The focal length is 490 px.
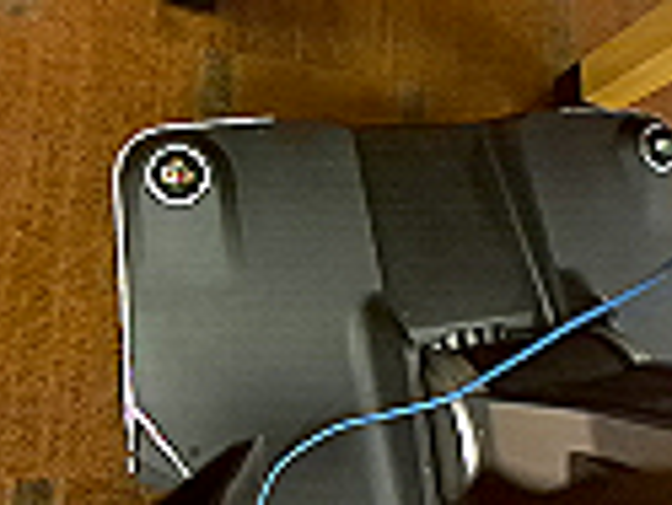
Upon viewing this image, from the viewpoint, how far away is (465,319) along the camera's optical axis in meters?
0.490

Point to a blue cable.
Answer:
(572, 325)

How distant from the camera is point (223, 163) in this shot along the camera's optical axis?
445mm

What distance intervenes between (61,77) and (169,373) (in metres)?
0.518

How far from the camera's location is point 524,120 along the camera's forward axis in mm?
543

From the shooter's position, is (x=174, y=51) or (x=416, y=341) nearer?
(x=416, y=341)

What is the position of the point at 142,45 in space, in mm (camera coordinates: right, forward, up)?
(-288, 719, 308)

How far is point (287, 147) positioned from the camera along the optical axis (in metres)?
0.467

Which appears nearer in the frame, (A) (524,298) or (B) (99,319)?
(A) (524,298)

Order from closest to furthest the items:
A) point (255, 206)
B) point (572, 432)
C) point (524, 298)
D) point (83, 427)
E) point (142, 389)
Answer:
point (572, 432), point (142, 389), point (255, 206), point (524, 298), point (83, 427)

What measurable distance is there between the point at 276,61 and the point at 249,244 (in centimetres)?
44.7

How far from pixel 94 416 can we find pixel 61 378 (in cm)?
6.6

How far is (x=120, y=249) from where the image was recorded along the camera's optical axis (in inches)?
16.25

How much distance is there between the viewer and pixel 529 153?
534 millimetres

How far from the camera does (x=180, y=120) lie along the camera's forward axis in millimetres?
718

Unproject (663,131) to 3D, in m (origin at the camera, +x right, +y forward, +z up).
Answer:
(0.377, 0.568, 0.140)

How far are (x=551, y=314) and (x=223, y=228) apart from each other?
342mm

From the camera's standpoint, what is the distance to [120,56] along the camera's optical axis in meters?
0.709
